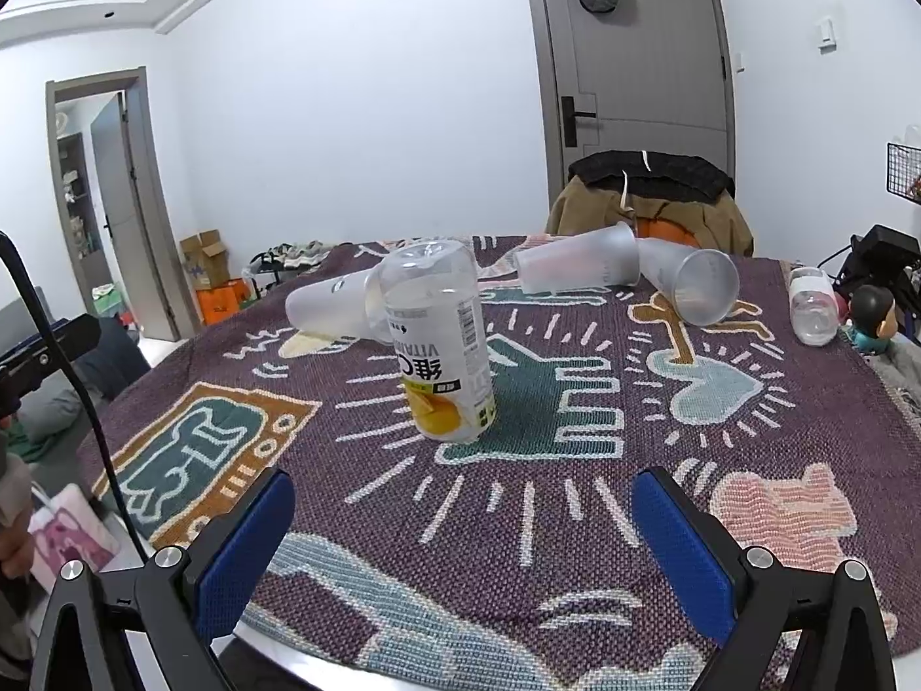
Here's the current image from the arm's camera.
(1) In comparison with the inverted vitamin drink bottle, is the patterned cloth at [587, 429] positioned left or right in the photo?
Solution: right
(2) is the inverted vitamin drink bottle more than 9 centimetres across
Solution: no
